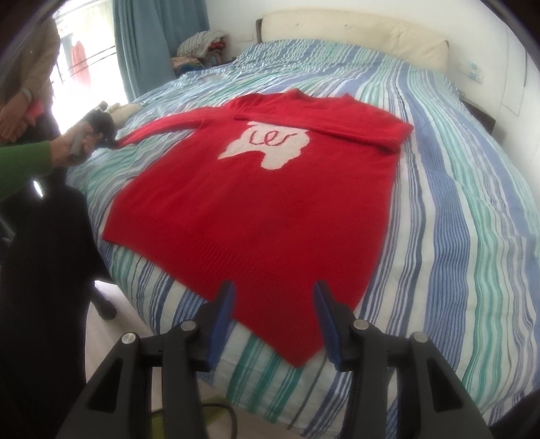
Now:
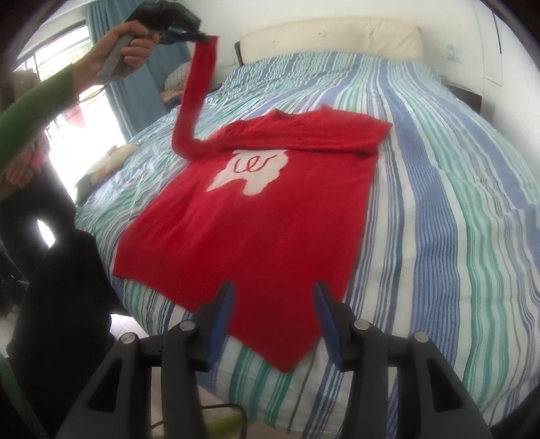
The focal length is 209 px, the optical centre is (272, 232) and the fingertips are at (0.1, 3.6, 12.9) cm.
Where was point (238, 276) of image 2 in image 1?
[251, 255]
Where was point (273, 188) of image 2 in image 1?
[294, 166]
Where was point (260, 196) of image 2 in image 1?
[279, 172]
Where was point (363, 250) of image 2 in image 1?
[386, 245]
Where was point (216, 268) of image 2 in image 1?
[225, 244]
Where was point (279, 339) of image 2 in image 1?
[293, 330]
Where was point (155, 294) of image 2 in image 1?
[150, 266]
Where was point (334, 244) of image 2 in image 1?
[358, 235]
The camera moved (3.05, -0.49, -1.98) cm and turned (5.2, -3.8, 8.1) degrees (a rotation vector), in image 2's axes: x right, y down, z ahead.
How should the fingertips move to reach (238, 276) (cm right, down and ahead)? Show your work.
Match in image 1: (251, 255)
Lens distortion: small
Corrected for the turn = (251, 255) rotated by (-5.2, 3.8, -8.1) degrees = (270, 276)
Disparity in x = 270 - 238 = 32 px
Pixels from centre = 270 - 272 = -2 px
Depth = (focal length * move right - pixels from centre * move ahead) / disparity = (209 * 3.05 - (-2) * (-1.98)) / 32 = (637.45 - 3.96) / 32 = 633.49 / 32 = 19.8 cm
Right of the camera ≈ -3.3 cm
Down from the camera ≈ 4.3 cm
Offset = (right, down, depth) - fingertips = (-3.3, 4.3, 19.8) - (0.1, 3.6, 12.9) = (-3.4, 0.7, 6.9) cm
Would closing now pinch that exact spot? no
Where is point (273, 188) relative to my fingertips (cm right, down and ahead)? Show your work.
Match in image 1: (294, 166)
Lens distortion: small
Corrected for the turn = (294, 166) rotated by (-5.2, 3.8, -8.1) degrees = (299, 183)
Disparity in x = 299 - 273 = 26 px
Pixels from centre = 299 - 272 = 27 px
Depth = (focal length * move right - pixels from centre * move ahead) / disparity = (209 * 3.05 - 27 * (-1.98)) / 26 = (637.45 - (-53.46)) / 26 = 690.91 / 26 = 26.6 cm
Right of the camera = (x - centre x) * depth / focal length = (273 - 272) * 26.6 / 209 = 0.1 cm
Down from the camera = (y - centre y) * depth / focal length = (188 - 232) * 26.6 / 209 = -5.6 cm
Offset = (right, down, depth) - fingertips = (0.1, -5.6, 26.6) - (0.1, 3.6, 12.9) = (0.0, -9.2, 13.7) cm
Would closing now pinch that exact spot? no
